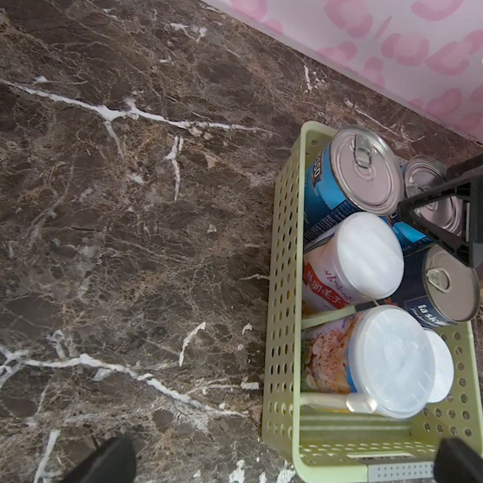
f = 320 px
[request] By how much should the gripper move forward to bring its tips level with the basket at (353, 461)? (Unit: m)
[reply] 0.099
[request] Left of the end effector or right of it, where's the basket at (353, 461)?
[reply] right
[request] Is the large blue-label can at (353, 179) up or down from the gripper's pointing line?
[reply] up
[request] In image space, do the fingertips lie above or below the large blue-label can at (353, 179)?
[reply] Below.
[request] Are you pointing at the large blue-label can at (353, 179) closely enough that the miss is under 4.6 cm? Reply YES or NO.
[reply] NO.
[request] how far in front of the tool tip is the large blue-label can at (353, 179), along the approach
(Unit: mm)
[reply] 212
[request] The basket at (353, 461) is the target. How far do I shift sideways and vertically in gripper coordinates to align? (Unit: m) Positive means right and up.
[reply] [0.054, -0.148]
